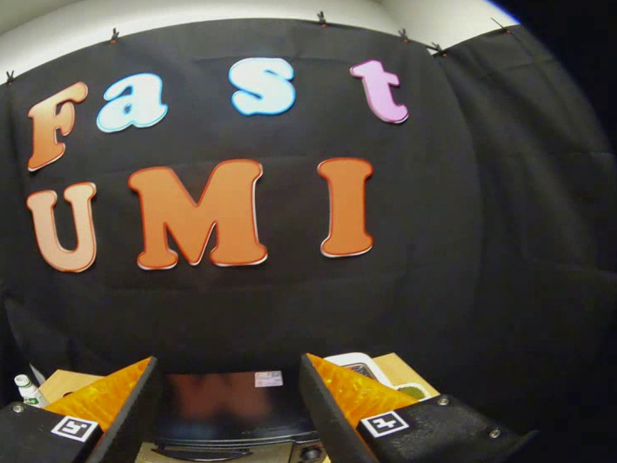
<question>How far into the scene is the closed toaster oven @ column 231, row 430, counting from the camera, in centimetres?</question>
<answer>The camera is 26.7 centimetres from the closed toaster oven @ column 231, row 430.</answer>
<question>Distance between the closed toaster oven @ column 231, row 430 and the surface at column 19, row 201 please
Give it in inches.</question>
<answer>Just about 39.0 inches.</answer>
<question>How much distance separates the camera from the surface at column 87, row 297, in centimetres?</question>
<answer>Around 59.1 centimetres.</answer>
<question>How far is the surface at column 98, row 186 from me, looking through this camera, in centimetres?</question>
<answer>It's 58.4 centimetres away.</answer>
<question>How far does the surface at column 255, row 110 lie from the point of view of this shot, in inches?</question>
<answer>Around 26.6 inches.</answer>
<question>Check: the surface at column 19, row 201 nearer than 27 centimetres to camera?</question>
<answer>no</answer>
